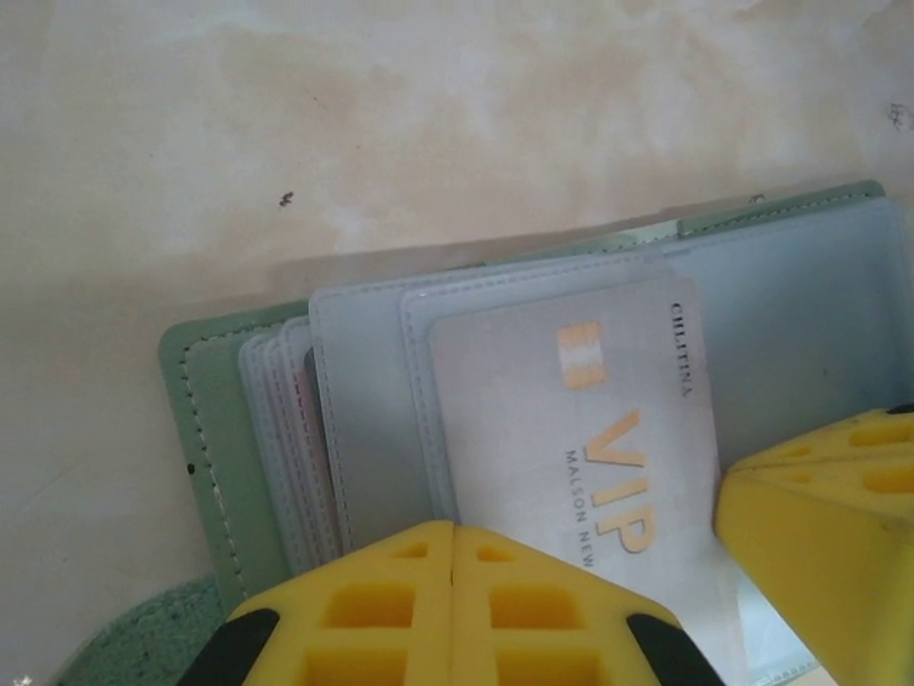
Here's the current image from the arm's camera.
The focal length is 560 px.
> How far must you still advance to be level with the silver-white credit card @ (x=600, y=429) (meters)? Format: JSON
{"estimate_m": 0.018}
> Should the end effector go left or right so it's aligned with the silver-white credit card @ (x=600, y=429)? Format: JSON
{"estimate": "right"}
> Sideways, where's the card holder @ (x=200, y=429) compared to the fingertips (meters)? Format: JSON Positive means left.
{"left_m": 0.042}
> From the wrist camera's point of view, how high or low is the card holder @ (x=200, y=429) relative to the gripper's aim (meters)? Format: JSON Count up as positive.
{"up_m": 0.019}
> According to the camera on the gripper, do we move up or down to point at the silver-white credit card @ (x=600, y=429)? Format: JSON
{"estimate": "up"}
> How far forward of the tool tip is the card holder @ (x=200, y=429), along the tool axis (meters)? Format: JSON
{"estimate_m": 0.008}
